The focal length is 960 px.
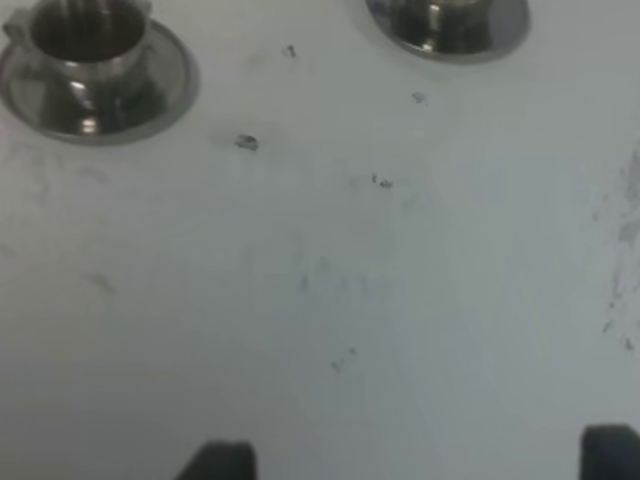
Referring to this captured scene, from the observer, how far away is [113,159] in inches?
18.45

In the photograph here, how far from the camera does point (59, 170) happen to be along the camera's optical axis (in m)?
0.462

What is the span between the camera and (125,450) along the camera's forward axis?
1.240ft

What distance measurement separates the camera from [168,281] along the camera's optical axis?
427 mm

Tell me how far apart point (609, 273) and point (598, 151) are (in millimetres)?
79

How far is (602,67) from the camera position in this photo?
0.535 meters

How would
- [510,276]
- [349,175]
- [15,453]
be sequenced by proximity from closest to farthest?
1. [15,453]
2. [510,276]
3. [349,175]

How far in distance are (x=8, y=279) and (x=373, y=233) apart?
0.161 metres

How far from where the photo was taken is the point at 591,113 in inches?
20.13

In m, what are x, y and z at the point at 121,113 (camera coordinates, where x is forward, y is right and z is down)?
(0.476, -0.096, -0.061)

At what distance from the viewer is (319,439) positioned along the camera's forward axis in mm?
385

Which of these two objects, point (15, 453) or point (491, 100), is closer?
point (15, 453)

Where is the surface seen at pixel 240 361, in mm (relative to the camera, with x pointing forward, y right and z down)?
(404, -33, 51)

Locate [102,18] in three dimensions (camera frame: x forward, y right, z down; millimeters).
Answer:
(486, -107, -110)

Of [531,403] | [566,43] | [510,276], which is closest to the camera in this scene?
[531,403]

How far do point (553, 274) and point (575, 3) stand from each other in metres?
0.207

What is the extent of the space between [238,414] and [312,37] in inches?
9.22

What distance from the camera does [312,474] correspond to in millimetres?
376

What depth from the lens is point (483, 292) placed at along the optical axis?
1.422 ft

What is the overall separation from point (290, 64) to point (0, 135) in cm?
15.0

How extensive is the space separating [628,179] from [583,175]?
0.023m

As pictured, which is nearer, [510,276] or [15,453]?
[15,453]

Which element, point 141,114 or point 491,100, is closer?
point 141,114
